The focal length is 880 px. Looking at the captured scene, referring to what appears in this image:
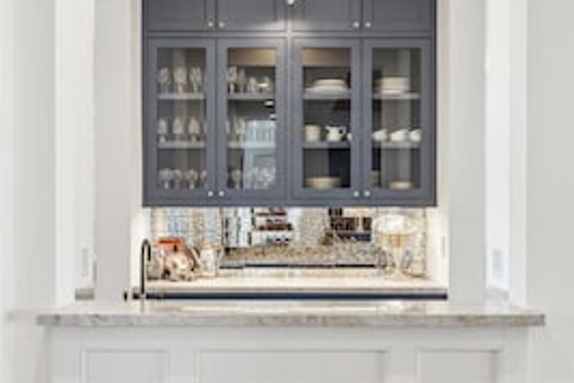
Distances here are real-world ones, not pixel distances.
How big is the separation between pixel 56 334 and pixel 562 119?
1733 millimetres

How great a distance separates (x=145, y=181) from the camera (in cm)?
491

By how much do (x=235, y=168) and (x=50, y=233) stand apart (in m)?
2.26

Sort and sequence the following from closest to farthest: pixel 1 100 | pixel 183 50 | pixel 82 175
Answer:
pixel 1 100, pixel 82 175, pixel 183 50

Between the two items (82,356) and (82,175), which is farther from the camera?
(82,175)

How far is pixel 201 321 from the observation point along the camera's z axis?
2768 millimetres

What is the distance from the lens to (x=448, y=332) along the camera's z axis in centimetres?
277

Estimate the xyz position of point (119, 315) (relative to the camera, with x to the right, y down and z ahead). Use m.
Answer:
(-0.53, 0.39, 2.75)

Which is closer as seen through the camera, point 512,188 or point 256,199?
point 512,188

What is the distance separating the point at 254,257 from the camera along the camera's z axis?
18.1 feet

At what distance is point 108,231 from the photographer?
4442mm

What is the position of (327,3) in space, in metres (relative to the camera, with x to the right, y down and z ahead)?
(0.23, -1.05, 4.99)

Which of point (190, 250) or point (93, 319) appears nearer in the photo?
point (93, 319)

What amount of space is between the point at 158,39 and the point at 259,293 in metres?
1.51

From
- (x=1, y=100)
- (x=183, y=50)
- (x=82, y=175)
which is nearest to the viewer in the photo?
(x=1, y=100)

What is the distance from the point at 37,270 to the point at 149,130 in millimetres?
2201

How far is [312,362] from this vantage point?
2.81 metres

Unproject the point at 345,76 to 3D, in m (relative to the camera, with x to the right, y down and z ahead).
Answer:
(0.33, -0.65, 5.04)

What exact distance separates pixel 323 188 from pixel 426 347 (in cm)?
232

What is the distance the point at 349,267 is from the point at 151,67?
5.61 ft

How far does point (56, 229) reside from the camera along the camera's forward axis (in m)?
2.81

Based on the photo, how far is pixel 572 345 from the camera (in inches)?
109

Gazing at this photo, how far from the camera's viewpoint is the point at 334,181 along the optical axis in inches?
198
